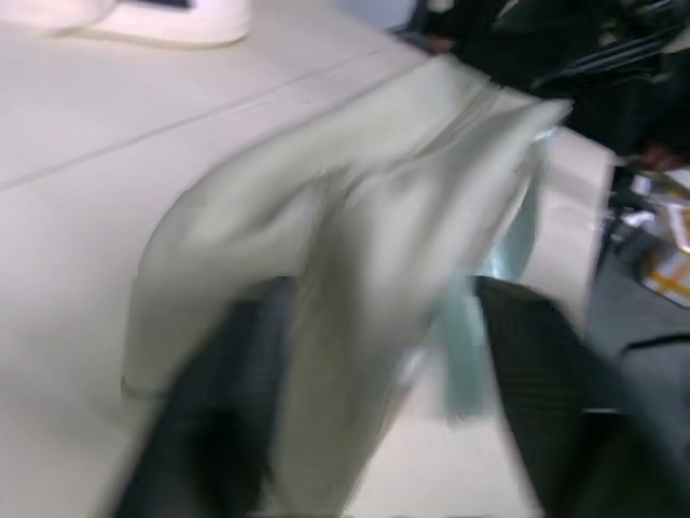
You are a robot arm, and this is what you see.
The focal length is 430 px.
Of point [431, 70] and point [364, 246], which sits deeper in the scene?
point [431, 70]
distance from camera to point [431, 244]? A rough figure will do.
4 in
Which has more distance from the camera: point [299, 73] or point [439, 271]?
point [299, 73]
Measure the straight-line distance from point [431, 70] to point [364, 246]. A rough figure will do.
6 in
